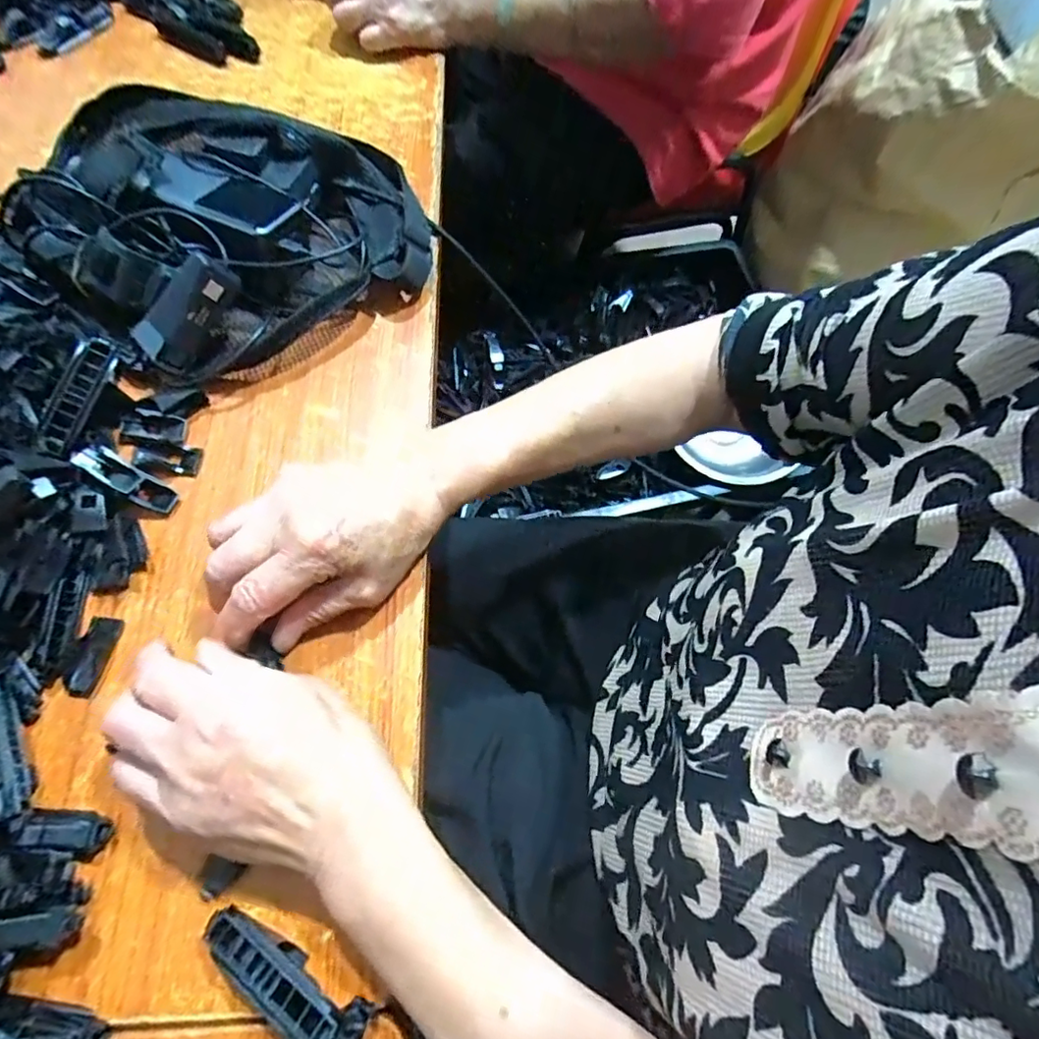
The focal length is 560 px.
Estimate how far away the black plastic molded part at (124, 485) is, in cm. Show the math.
Endpoints: (75, 451), (172, 512)
Real size ≈ 6.9 cm
Apparent size = sqrt((172 - 75)^2 + (512 - 451)^2) = 115 px
Depth = focal length * real size / apparent size = 560 * 6.9 / 115 = 33.6 cm
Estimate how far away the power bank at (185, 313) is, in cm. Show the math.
Endpoints: (224, 264), (151, 361)
Real size ≈ 7.8 cm
Apparent size = sqrt((224 - 151)^2 + (361 - 264)^2) = 121 px
Depth = focal length * real size / apparent size = 560 * 7.8 / 121 = 36.1 cm
